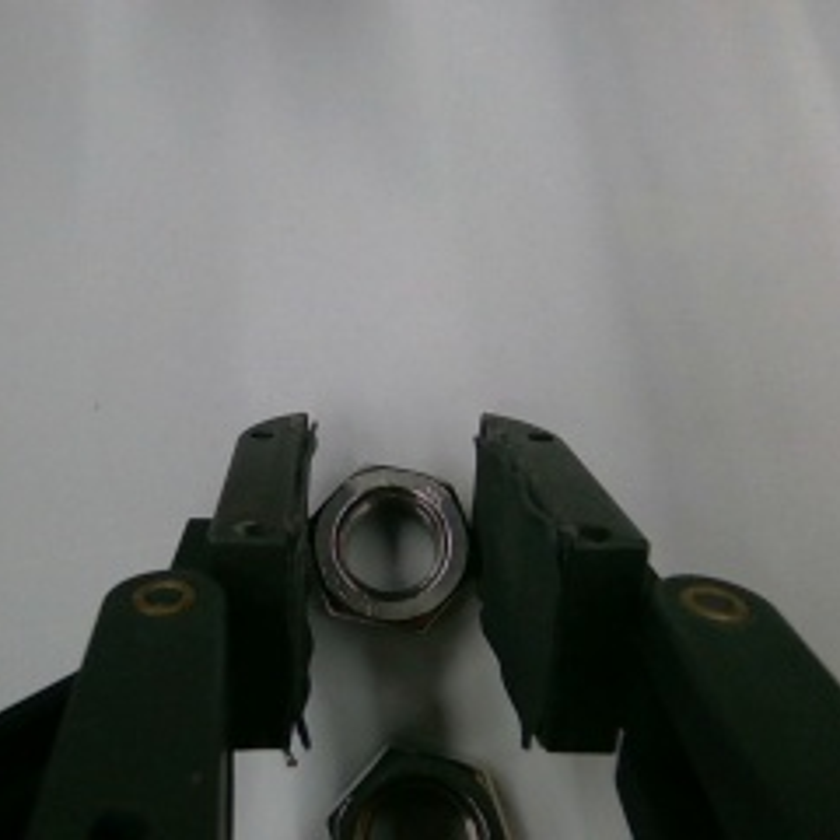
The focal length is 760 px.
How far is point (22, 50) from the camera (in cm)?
15.2
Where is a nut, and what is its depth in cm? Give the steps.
Pixel: (383, 498)
Edges: (392, 470), (392, 624)
Span in the image = 624 - 470 = 154 px
Real span ≈ 1.9 cm
Distance = focal length · real span / span in the image = 760 · 1.9 / 154 = 9.4 cm
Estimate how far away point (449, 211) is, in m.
0.134
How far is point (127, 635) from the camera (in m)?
0.061
